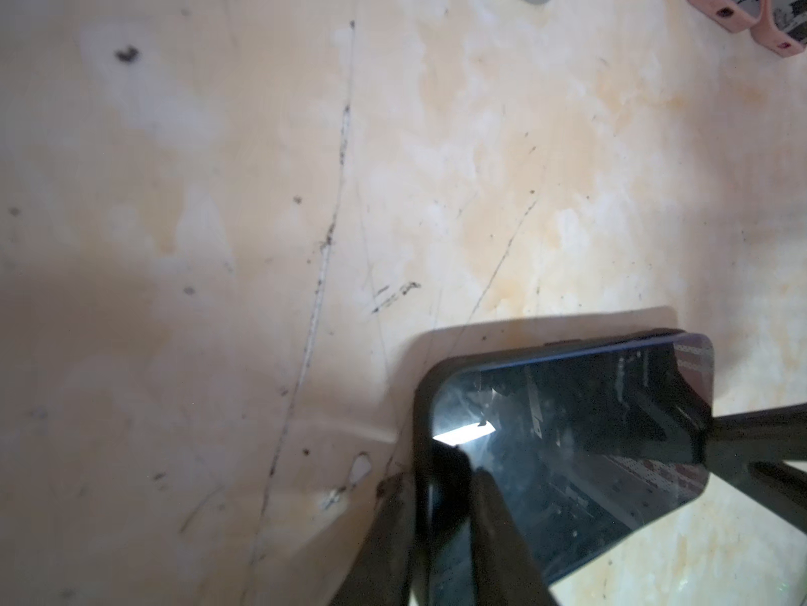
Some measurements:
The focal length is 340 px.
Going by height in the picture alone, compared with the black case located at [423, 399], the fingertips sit lower.
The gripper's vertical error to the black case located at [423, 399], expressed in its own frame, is 2.3 centimeters up.
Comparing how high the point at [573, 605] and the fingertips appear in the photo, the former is lower.
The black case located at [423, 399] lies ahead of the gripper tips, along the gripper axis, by 1.1 centimeters.
